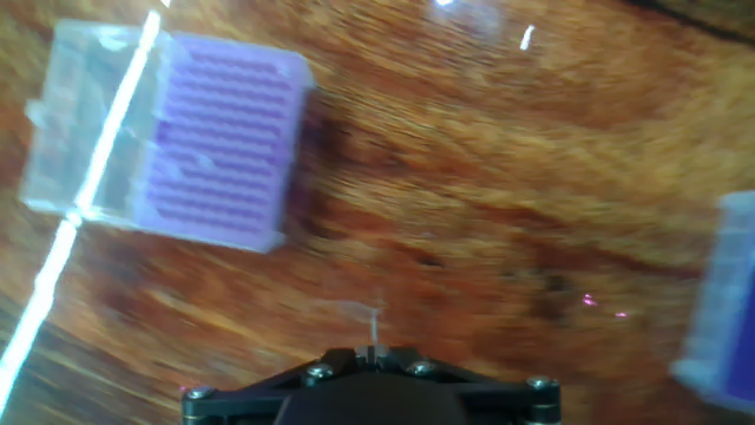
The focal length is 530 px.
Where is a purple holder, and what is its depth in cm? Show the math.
Pixel: (221, 152)
Edge pixels: (204, 241), (243, 43)
Apparent size = √((243 − 204)² + (241 − 43)²) = 202 px
Physical size ≈ 12.2 cm
Depth = focal length × physical size ÷ apparent size = 530 × 12.2 ÷ 202 = 32.0 cm
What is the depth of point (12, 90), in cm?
37.6
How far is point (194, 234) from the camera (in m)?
0.323
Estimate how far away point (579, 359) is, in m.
0.356
